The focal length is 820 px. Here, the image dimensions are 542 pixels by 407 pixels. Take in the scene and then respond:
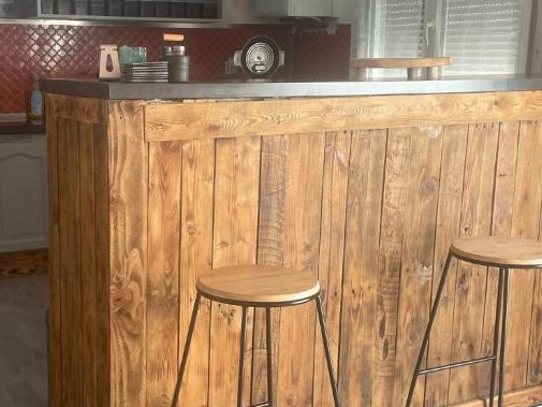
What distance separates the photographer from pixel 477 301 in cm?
298

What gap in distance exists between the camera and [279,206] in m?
2.47

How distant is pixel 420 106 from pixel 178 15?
3.20 m

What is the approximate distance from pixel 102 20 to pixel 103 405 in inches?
137

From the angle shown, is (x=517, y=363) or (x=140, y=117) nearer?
(x=140, y=117)

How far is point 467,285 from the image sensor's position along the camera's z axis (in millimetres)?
2948

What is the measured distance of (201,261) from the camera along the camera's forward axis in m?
2.36

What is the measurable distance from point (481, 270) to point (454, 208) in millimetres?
286

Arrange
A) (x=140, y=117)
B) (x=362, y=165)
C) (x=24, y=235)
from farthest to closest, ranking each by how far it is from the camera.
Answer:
(x=24, y=235) > (x=362, y=165) > (x=140, y=117)

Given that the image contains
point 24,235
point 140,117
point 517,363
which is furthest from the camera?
point 24,235

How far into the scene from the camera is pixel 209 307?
7.90ft

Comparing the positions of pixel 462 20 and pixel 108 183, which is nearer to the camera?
pixel 108 183

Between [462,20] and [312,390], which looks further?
[462,20]

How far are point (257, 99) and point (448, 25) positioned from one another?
2949 millimetres

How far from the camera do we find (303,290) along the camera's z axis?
2086 mm

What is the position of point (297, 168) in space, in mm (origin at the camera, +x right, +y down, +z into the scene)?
(79, -106, 2482)

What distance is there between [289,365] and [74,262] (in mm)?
751

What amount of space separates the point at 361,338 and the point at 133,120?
3.63 ft

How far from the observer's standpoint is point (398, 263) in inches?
109

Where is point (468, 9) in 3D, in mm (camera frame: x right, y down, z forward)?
(1121, -1110, 4817)

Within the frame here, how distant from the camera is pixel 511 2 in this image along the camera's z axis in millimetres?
4504

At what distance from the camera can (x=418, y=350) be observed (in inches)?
113

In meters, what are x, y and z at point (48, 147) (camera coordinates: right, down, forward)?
(-0.73, -0.18, 2.65)
